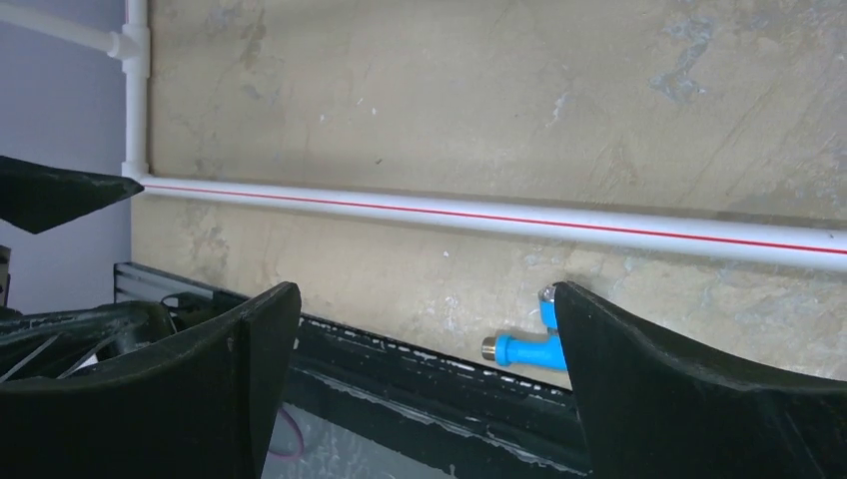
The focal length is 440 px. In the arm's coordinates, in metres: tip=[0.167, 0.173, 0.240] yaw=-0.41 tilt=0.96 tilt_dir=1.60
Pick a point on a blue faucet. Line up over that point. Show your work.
Blue faucet: at (506, 349)
Spot straight below the gripper: (579, 251)
Gap right in the image ≈ -0.052 m
Gap up in the image ≈ -0.083 m
Image right, in the arm's axes = (cos(yaw), sin(yaw)) = (cos(-0.41), sin(-0.41)) = (0.917, -0.399)
Image up, in the arm's axes = (-sin(yaw), cos(yaw)) = (0.399, 0.917)
Move = gap right * image right + gap up * image up = -0.052 * (0.917, -0.399) + (-0.083) * (0.399, 0.917) = (-0.081, -0.055) m
Target = tip + move = (0.167, 0.173) + (-0.081, -0.055) = (0.086, 0.118) m
Distance to move = sqrt((-0.081)^2 + (-0.055)^2) = 0.098 m
Already lined up (within 0.02 m)? 0.098 >= 0.02, so no
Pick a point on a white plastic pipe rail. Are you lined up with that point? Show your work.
White plastic pipe rail: at (777, 244)
Spot straight below the gripper: (579, 251)
Gap right in the image ≈ 0.125 m
Gap up in the image ≈ 0.010 m
Image right, in the arm's axes = (cos(yaw), sin(yaw)) = (cos(-0.41), sin(-0.41)) = (0.917, -0.399)
Image up, in the arm's axes = (-sin(yaw), cos(yaw)) = (0.399, 0.917)
Move = gap right * image right + gap up * image up = 0.125 * (0.917, -0.399) + 0.010 * (0.399, 0.917) = (0.119, -0.041) m
Target = tip + move = (0.167, 0.173) + (0.119, -0.041) = (0.286, 0.132) m
Distance to move = sqrt(0.119^2 + (-0.041)^2) = 0.126 m
Lined up (within 0.02 m)? 0.126 >= 0.02, so no
